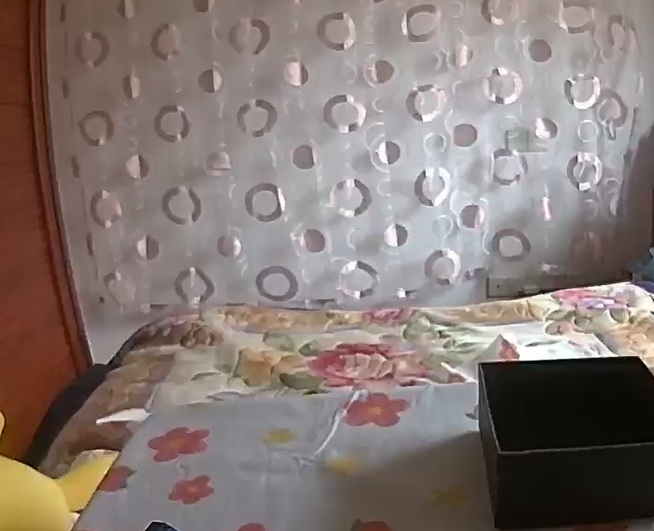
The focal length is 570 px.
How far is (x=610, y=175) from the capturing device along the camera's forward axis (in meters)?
2.11

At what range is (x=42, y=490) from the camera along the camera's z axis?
603 mm

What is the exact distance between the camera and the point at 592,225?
84.92 inches

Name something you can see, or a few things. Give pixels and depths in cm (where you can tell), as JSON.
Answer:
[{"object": "floral quilt", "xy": [402, 335], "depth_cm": 137.7}, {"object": "open black box", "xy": [584, 442]}]

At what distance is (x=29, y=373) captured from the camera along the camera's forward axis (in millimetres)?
1070

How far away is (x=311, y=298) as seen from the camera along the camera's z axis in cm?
226.7

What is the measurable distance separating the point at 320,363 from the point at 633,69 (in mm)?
1793

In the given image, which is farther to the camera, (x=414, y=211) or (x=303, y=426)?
(x=414, y=211)

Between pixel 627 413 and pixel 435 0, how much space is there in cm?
198.0

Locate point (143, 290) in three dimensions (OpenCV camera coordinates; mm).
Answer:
(-749, 80, 2251)

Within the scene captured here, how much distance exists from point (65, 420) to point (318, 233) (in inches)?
52.43

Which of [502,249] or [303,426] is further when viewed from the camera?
[502,249]

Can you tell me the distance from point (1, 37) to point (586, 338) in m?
1.47

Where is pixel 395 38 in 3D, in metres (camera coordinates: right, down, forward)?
(0.228, -0.862, 2.038)

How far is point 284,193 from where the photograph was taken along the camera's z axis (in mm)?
2170

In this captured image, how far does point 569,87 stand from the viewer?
2040 millimetres

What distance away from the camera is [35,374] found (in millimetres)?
1092

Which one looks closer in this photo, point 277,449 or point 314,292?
point 277,449
